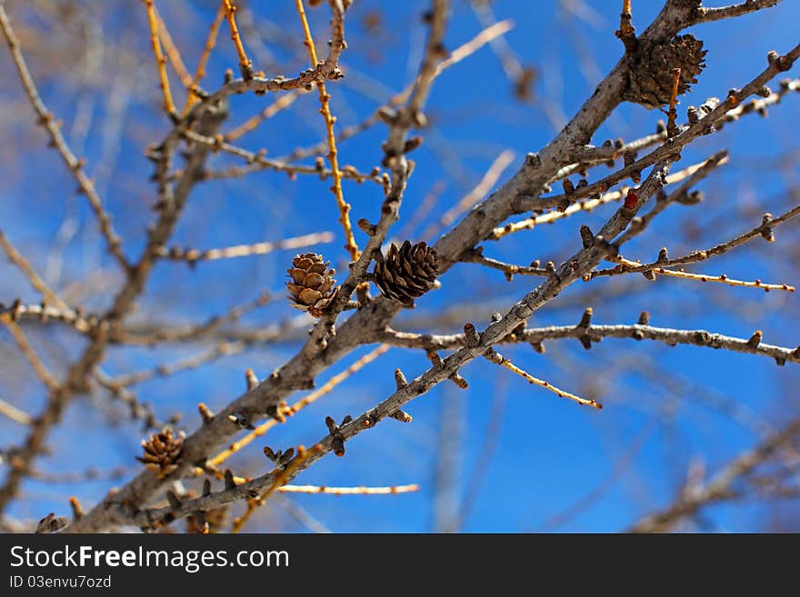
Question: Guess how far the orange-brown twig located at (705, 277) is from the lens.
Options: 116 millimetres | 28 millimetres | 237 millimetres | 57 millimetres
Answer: 237 millimetres

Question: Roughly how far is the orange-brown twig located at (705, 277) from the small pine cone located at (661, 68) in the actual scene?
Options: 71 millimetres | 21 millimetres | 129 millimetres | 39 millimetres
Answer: 71 millimetres

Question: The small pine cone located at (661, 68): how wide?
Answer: 18 millimetres.

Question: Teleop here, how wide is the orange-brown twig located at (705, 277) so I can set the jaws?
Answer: 2 millimetres.

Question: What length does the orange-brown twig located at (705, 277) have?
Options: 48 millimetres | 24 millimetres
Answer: 48 millimetres

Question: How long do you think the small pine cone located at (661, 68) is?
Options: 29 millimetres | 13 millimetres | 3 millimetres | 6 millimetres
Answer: 29 millimetres

